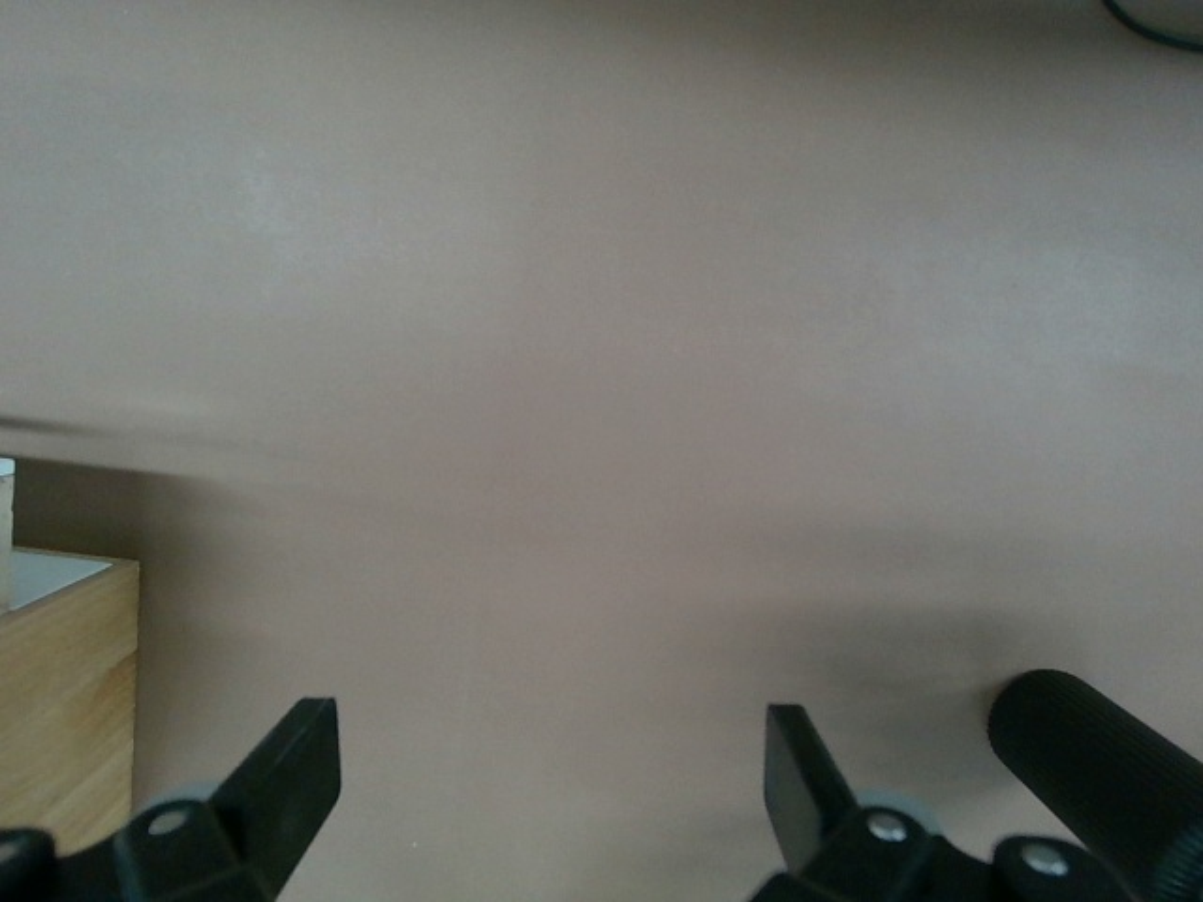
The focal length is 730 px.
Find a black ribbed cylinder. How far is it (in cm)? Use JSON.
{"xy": [1109, 775], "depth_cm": 47.7}
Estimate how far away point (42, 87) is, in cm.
51.2
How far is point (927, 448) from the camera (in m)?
0.567
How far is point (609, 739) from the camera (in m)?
0.600
